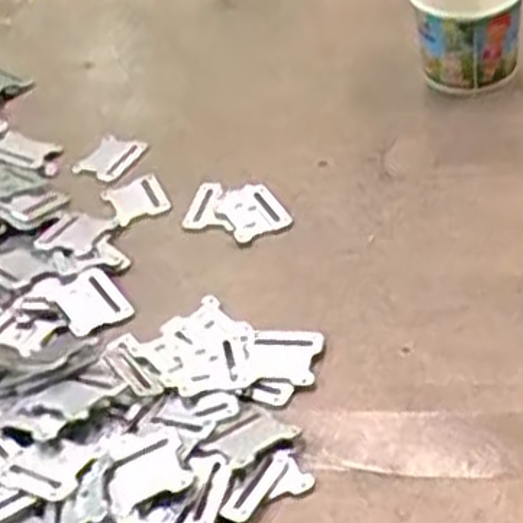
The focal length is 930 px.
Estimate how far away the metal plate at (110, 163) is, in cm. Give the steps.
Edge pixels: (72, 172), (147, 145)
Real size ≈ 6.4 cm
Size in the image = √((147 − 72)² + (172 − 145)²) = 80 px
Depth = focal length × real size ÷ size in the image = 930 × 6.4 ÷ 80 = 74.4 cm
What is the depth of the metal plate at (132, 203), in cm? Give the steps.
Edge pixels: (113, 217), (167, 196)
Real size ≈ 4.4 cm
Size in the image = √((167 − 113)² + (217 − 196)²) = 58 px
Depth = focal length × real size ÷ size in the image = 930 × 4.4 ÷ 58 = 70.6 cm
